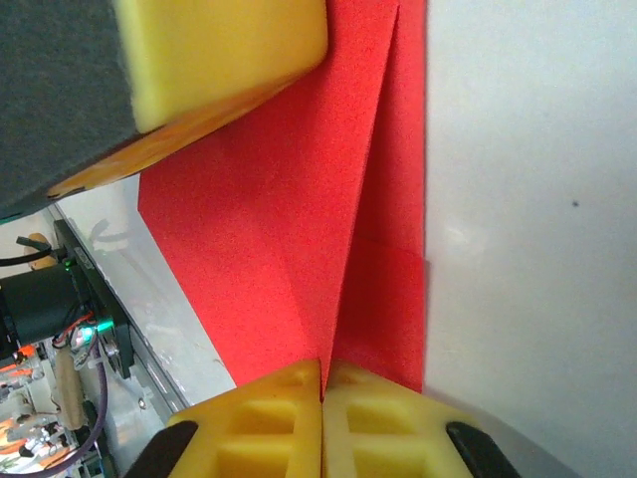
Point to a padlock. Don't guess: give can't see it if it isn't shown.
can't see it
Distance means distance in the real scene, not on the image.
distance from point (437, 186) to point (453, 398)? Reply in plain English.
They're about 42 millimetres apart.
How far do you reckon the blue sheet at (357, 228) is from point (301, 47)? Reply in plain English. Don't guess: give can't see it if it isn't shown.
can't see it
At which pixel can you see any sheet, and how far away, in millimetres? Don't guess: give can't see it if it isn't shown.
(300, 229), 94 millimetres
How far away does point (154, 311) sit from the point where this was shot? Reply in plain English.
Point (154, 311) sits about 231 millimetres away.
